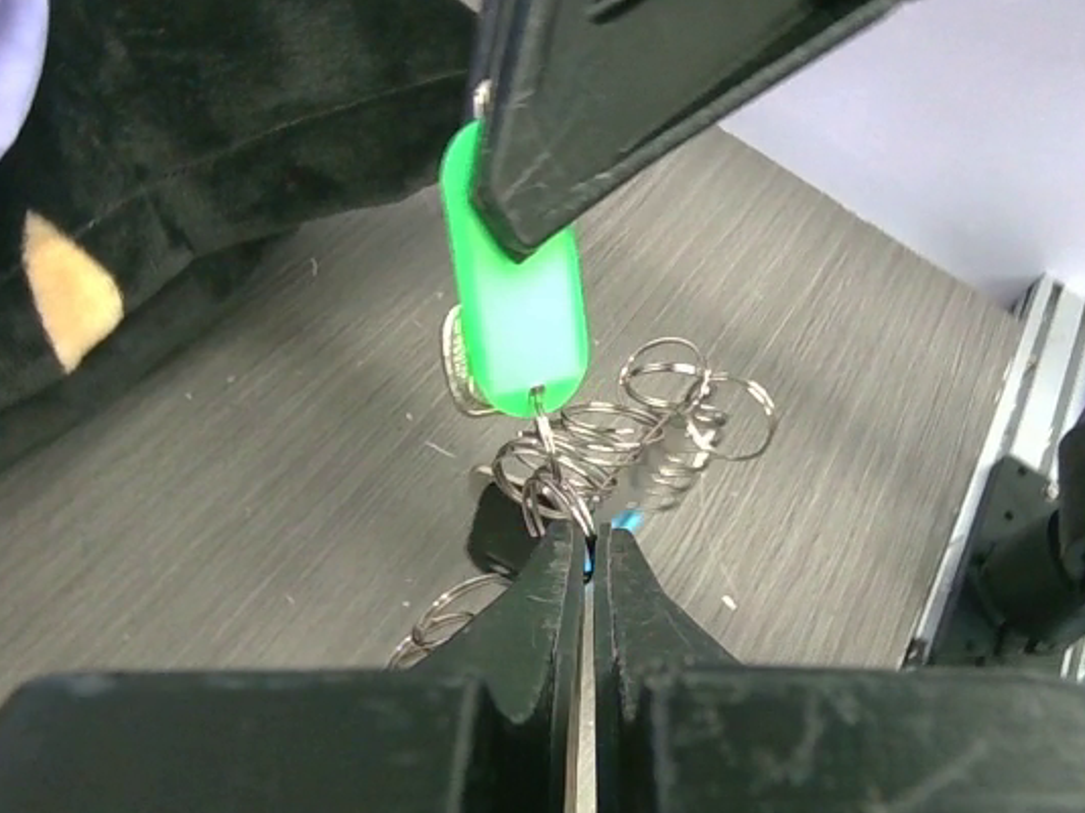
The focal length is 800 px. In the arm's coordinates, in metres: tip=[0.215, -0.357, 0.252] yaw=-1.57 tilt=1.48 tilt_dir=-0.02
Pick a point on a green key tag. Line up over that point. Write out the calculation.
Green key tag: at (521, 307)
Spot straight below the gripper: (457, 789)
Offset right in the image ≈ -0.020 m, after correcting for the viewing angle (in raw pixels, the point is right of the landing spot)
Offset up in the image ≈ 0.021 m
Image right, in the arm's axes = (cos(yaw), sin(yaw)) = (cos(-1.57), sin(-1.57)) = (0.001, -1.000)
Image up, in the arm's axes = (-sin(yaw), cos(yaw)) = (1.000, 0.001)
Move = offset right × image right + offset up × image up = -0.020 × (0.001, -1.000) + 0.021 × (1.000, 0.001) = (0.021, 0.020) m
Target = tip + move = (0.215, -0.357) + (0.021, 0.020) = (0.236, -0.337) m
Distance to move = √(0.021² + 0.020²) = 0.029 m
Lined up already (within 0.02 m)? 0.029 ≥ 0.02, so no
